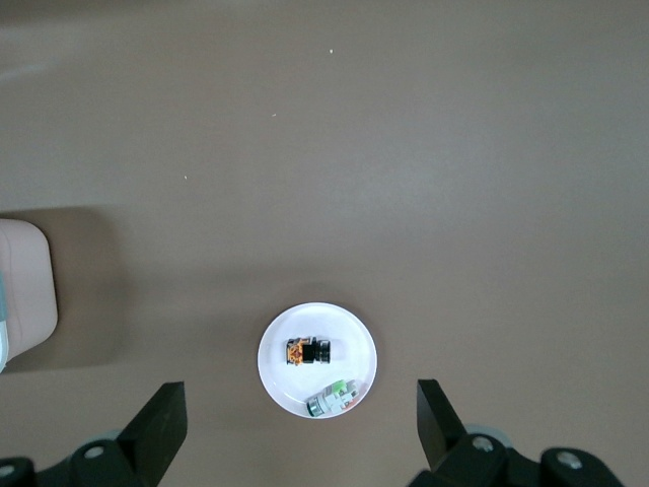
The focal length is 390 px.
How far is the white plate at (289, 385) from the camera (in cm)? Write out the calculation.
Actual size ≈ 18.5 cm
Edges: (258, 360), (376, 360)
Apparent size = 376 − 258 = 118 px
Distance from the camera = focal length × actual size ÷ apparent size = 390 × 18.5 ÷ 118 = 61.1 cm
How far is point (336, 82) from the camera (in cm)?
59.3
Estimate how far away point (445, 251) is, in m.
0.61
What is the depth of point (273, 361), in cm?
61.8
